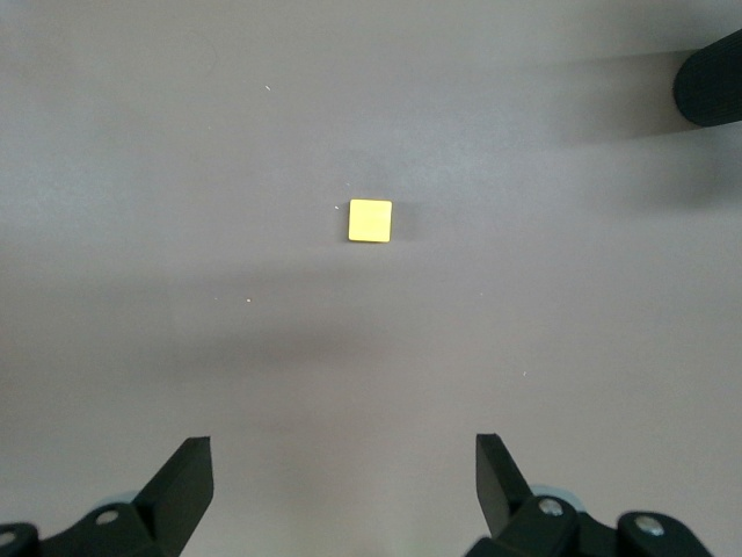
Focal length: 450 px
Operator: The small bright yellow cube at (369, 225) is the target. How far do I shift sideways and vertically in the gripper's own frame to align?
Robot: Go 0.9 centimetres right and 8.1 centimetres up.
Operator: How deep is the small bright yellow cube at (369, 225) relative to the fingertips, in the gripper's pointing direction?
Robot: Still 39.1 centimetres.
